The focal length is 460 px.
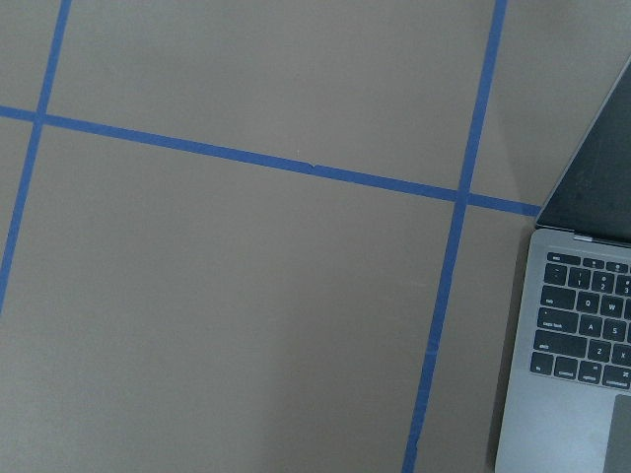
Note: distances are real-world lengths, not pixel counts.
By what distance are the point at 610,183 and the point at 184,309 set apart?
1.189 ft

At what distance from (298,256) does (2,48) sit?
356mm

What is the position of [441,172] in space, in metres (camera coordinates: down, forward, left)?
(-0.057, 0.401, -0.110)

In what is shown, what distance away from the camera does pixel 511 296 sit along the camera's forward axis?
1.282ft

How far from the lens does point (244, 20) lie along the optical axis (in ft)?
1.39

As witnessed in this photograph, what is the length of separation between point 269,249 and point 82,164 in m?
0.20

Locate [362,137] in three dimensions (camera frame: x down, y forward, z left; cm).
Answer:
(-9.0, 40.9, -4.2)

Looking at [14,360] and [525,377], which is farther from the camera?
[14,360]

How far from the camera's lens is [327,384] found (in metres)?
0.40

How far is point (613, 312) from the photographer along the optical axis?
37.3 cm

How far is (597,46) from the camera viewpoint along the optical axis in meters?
0.39

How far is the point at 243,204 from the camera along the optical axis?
41.6 cm

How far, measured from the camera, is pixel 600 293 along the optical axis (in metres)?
0.38

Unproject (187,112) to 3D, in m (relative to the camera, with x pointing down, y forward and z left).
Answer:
(-0.117, 0.425, 0.119)

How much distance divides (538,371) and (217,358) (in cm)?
27.4

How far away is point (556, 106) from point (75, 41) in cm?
44.8

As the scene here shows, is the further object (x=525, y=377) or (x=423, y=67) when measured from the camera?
(x=423, y=67)

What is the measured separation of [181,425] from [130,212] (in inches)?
7.87

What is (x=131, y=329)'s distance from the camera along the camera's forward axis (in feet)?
1.38

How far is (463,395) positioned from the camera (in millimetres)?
390

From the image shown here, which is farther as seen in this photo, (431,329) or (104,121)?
(104,121)
